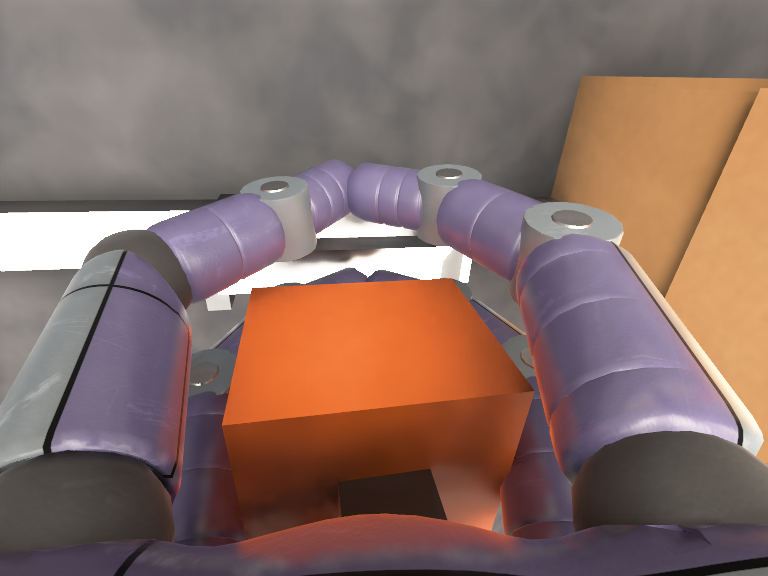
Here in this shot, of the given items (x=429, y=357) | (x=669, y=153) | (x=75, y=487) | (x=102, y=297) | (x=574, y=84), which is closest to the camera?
(x=75, y=487)

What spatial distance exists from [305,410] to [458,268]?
13.4 centimetres

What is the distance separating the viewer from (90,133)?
0.624 feet

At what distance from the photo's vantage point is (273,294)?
10.8 centimetres

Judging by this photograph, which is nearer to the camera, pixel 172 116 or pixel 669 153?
pixel 669 153

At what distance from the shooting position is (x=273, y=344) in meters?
0.088

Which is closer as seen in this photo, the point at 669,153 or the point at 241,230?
the point at 241,230

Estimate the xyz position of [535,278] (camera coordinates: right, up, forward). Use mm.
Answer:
(30, 2, 77)

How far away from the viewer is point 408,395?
76mm

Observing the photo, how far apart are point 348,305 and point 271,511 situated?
5.0 centimetres

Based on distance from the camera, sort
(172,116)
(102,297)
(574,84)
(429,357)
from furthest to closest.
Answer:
1. (574,84)
2. (172,116)
3. (429,357)
4. (102,297)

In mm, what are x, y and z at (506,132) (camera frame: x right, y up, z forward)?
(73, 92, 229)

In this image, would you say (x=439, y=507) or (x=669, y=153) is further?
(x=669, y=153)

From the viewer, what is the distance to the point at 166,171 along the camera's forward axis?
0.205m

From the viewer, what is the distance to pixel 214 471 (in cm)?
8.8

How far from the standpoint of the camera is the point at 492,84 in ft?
0.703

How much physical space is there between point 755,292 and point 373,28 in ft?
0.641

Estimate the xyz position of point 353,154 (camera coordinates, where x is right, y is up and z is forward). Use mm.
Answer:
(-17, 75, 218)

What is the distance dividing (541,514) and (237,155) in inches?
8.12

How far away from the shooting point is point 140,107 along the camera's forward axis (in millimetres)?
189

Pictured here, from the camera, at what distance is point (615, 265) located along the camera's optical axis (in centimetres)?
7.1

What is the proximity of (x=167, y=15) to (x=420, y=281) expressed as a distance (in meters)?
0.172

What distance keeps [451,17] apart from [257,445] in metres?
0.215
